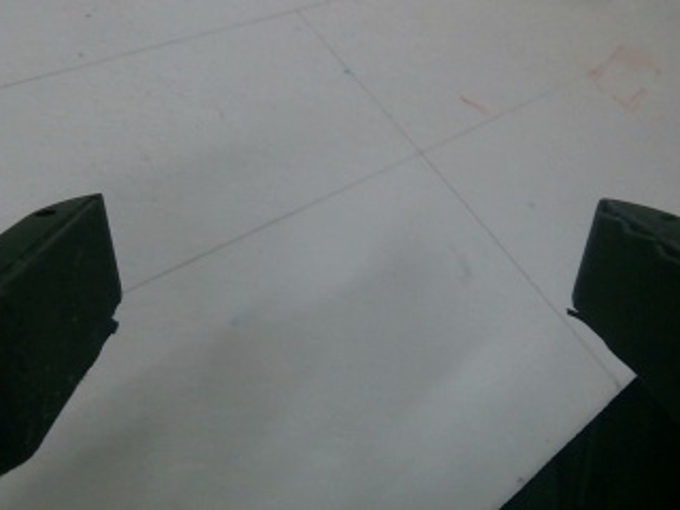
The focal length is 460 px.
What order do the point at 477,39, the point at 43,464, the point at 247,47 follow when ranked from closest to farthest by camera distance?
1. the point at 43,464
2. the point at 247,47
3. the point at 477,39

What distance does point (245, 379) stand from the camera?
0.130 meters

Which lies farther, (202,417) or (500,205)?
(500,205)

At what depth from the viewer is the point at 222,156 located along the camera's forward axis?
16.4 centimetres

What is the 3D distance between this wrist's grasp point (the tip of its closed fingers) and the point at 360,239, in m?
0.054

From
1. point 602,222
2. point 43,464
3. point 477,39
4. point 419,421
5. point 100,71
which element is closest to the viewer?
point 602,222

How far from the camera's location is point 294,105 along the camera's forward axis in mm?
183

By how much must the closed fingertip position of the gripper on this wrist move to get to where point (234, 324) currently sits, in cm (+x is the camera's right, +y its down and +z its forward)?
(-3.1, 2.5, 2.9)

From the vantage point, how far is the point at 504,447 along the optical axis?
13.9 centimetres

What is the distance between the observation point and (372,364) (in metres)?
0.141

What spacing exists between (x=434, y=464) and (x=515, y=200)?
0.345 feet

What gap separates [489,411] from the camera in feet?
0.468

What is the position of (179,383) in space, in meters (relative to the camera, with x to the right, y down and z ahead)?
(-0.044, 0.036, 0.126)

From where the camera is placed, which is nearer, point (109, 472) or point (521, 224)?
point (109, 472)

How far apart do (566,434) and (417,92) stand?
0.469 feet

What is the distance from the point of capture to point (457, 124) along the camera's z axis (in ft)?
0.649

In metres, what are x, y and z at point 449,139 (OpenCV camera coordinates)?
(0.045, -0.048, 0.193)

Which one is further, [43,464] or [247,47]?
[247,47]

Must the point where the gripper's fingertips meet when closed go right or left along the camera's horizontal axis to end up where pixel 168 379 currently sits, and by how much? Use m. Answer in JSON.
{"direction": "left", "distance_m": 0.047}

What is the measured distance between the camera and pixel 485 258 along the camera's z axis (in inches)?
6.65

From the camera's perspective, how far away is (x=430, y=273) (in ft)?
0.528

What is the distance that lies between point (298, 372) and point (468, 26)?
0.630ft

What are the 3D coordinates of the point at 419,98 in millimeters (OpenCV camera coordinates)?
(34, -67, 200)

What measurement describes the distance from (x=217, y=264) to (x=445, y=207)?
87 millimetres

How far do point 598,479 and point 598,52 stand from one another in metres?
0.209

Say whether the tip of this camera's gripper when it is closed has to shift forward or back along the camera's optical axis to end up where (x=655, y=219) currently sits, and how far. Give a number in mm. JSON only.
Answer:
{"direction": "back", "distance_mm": 31}

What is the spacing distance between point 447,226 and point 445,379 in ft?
0.186
